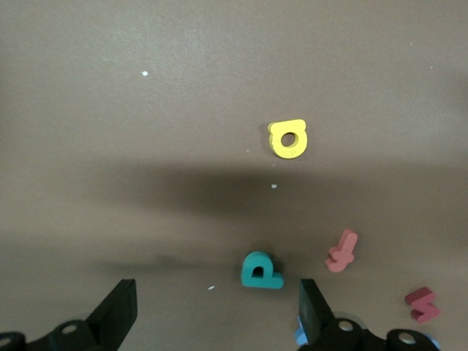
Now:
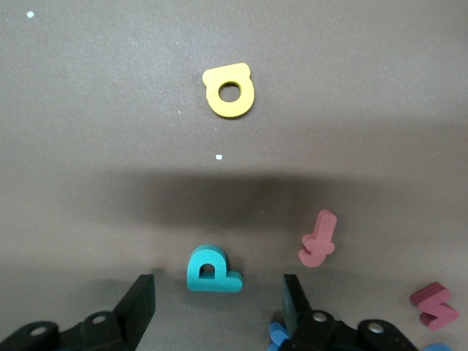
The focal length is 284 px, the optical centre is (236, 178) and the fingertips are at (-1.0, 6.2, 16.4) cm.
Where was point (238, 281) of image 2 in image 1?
[280, 280]
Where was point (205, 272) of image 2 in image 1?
[256, 273]
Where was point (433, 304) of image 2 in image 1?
[422, 303]
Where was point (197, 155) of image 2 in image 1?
[257, 184]
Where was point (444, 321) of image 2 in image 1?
[429, 316]
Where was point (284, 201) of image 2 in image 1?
[318, 221]
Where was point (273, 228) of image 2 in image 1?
[308, 241]
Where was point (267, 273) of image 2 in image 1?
[299, 275]
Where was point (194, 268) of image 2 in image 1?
[248, 269]
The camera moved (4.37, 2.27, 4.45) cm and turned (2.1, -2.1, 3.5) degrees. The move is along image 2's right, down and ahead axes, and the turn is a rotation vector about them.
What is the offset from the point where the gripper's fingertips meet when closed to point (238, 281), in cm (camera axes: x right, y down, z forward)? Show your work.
In image 1: (280, 280)
Lens distortion: small
Without the rotation = (280, 280) rotated by (-2.1, 2.1, -3.5) degrees = (298, 289)
Shift in x = 298 - 238 = 60 px
Pixels from centre = 298 - 236 = 62 px
Depth = (focal length * move right - pixels from centre * move ahead) / shift = (284 * 4.37 - 62 * 4.45) / 60 = (1241.08 - 275.9) / 60 = 965.18 / 60 = 16.1 cm
Right of the camera = (x - centre x) * depth / focal length = (238 - 236) * 16.1 / 284 = 0.1 cm
Down from the camera = (y - centre y) * depth / focal length = (281 - 178) * 16.1 / 284 = 5.8 cm
Offset = (right, down, depth) - fingertips = (0.1, 5.8, 16.1) - (-1.0, 6.2, 16.4) = (1.1, -0.4, -0.3) cm
Between the fingers? yes
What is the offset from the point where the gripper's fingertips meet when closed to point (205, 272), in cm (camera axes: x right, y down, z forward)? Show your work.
In image 1: (256, 273)
Lens distortion: small
Without the rotation = (256, 273) rotated by (-2.1, 2.1, -3.5) degrees = (273, 283)
Shift in x = 273 - 205 = 68 px
Pixels from centre = 273 - 236 = 37 px
Depth = (focal length * move right - pixels from centre * move ahead) / shift = (284 * 4.37 - 37 * 4.45) / 68 = (1241.08 - 164.65) / 68 = 1076.43 / 68 = 15.8 cm
Right of the camera = (x - centre x) * depth / focal length = (205 - 236) * 15.8 / 284 = -1.7 cm
Down from the camera = (y - centre y) * depth / focal length = (272 - 178) * 15.8 / 284 = 5.2 cm
Offset = (right, down, depth) - fingertips = (-1.7, 5.2, 15.8) - (-1.0, 6.2, 16.4) = (-0.7, -1.0, -0.6) cm
Between the fingers? maybe
